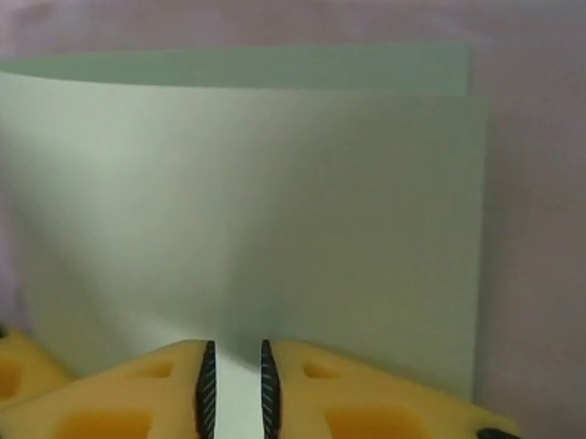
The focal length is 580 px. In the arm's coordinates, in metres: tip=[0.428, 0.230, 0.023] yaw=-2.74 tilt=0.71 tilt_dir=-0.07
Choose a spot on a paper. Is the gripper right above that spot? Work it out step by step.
Paper: pixel (273, 207)
Going straight down, the gripper lands at: (263, 351)
Gap right in the picture ≈ 0.002 m
Gap up in the picture ≈ 0.026 m
Picture right, in the arm's axes = (cos(yaw), sin(yaw)) = (cos(-2.74), sin(-2.74)) = (-0.920, -0.391)
Picture up, in the arm's axes = (-sin(yaw), cos(yaw)) = (0.391, -0.920)
Move = gap right × picture right + gap up × picture up = 0.002 × (-0.920, -0.391) + 0.026 × (0.391, -0.920) = (0.008, -0.025) m
Target = tip + move = (0.428, 0.230) + (0.008, -0.025) = (0.436, 0.205) m
Length of the move = √(0.008² + (-0.025)²) = 0.026 m
Lined up (within 0.02 m)? 0.026 ≥ 0.02, so no
